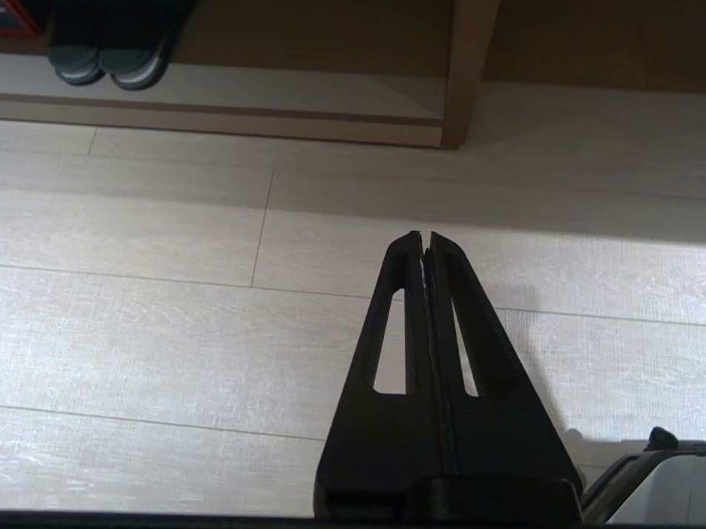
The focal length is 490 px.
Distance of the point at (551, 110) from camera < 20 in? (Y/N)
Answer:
N
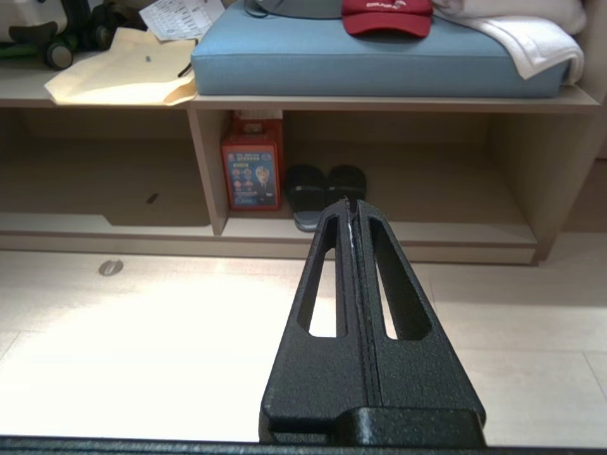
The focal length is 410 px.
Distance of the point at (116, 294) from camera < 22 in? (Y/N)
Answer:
N
